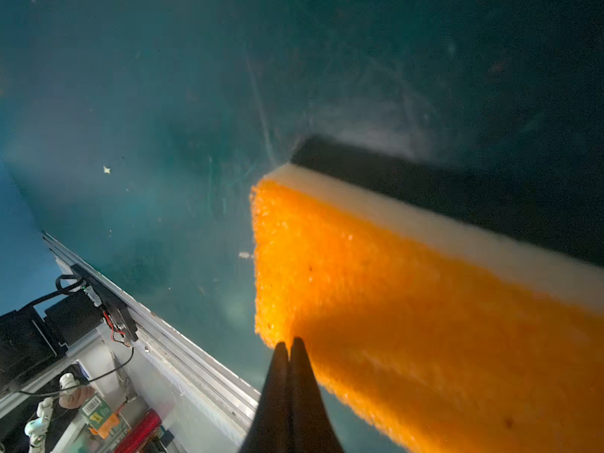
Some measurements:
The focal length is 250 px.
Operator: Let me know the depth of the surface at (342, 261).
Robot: Around 7.2 cm.
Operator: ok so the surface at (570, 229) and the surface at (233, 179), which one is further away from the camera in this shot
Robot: I think the surface at (233, 179).
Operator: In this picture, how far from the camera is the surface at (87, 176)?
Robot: 20.7 cm or so.
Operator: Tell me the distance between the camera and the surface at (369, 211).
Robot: 7.1 cm or so.
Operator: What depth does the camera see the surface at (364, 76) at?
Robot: Roughly 6.5 cm from the viewpoint.
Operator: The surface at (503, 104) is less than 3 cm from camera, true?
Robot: No
